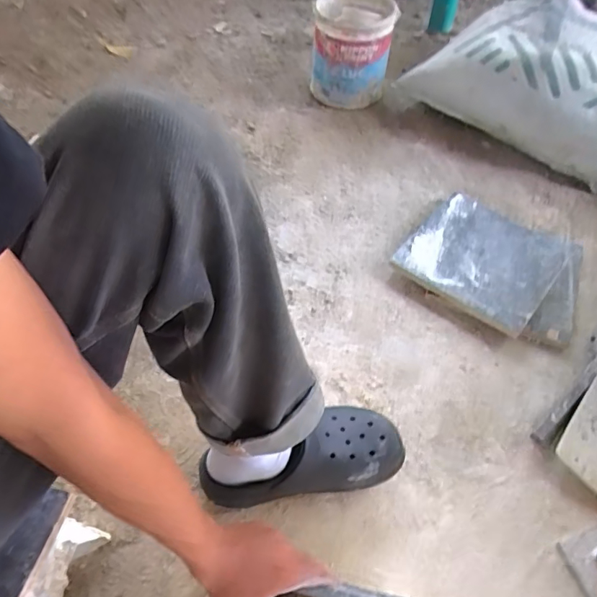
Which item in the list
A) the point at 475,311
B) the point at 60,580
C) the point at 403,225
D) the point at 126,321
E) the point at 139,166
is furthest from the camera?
the point at 403,225

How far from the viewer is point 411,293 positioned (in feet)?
2.918

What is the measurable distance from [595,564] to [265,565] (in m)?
0.468

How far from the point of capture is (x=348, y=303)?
2.834 feet

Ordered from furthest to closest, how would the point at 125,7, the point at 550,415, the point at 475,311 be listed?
the point at 125,7, the point at 475,311, the point at 550,415

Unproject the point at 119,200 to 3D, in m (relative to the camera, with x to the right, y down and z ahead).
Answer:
(-0.100, -0.054, 0.268)

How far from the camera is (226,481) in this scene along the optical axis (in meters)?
0.601

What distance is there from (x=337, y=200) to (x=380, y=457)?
0.565 metres

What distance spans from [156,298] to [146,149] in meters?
0.097

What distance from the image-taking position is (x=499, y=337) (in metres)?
0.836

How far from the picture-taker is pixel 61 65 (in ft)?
4.099

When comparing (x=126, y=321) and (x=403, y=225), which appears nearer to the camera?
(x=126, y=321)

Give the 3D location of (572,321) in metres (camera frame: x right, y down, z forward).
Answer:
(0.475, 0.041, 0.862)

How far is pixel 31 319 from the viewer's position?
26.5cm

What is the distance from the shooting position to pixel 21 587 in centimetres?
44.2

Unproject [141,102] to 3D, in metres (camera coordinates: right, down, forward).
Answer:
(-0.088, -0.109, 0.272)

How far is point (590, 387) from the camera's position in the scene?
77.9cm

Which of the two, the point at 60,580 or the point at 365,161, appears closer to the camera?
the point at 60,580

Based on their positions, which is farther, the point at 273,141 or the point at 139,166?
the point at 273,141

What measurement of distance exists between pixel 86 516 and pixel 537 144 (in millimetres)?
1113

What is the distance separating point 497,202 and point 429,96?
1.038ft

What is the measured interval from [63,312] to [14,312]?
4.5 cm

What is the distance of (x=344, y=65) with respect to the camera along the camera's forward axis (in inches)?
44.74
